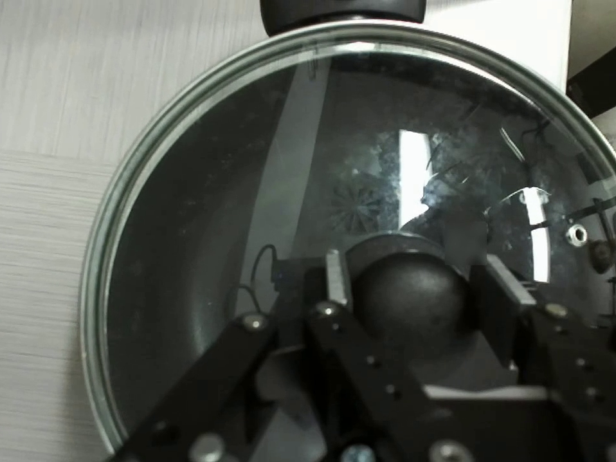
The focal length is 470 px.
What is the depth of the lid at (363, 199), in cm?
19.2
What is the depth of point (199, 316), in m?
0.200
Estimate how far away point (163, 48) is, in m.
0.330
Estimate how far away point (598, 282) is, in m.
0.206
